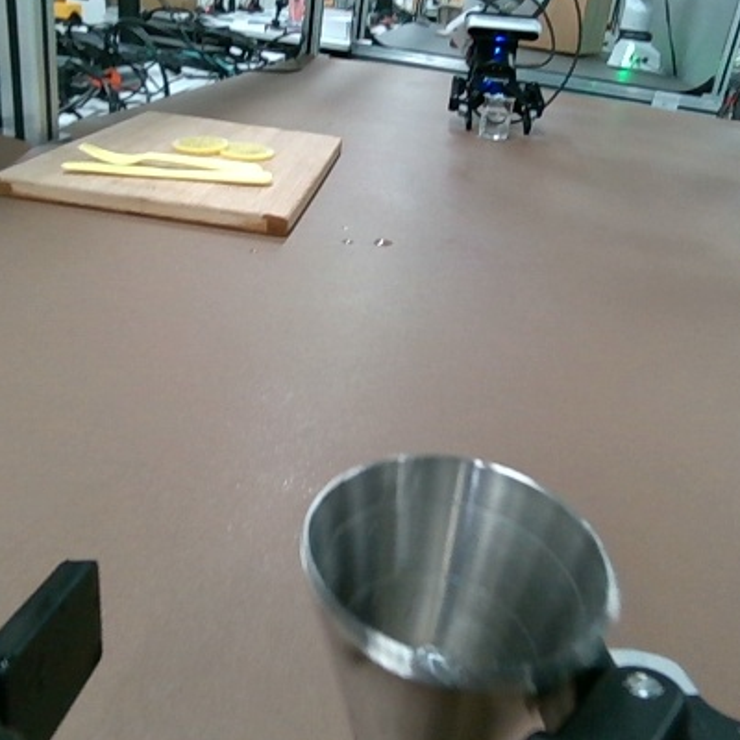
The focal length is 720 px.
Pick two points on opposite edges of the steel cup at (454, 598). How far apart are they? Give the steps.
Real span ~ 5.2 cm
Opposite edges: (315, 598), (618, 598)
Span in the image = 618 - 315 = 303 px
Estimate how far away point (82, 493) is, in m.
0.279
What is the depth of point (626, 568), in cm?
27.8
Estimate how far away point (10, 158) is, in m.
0.650
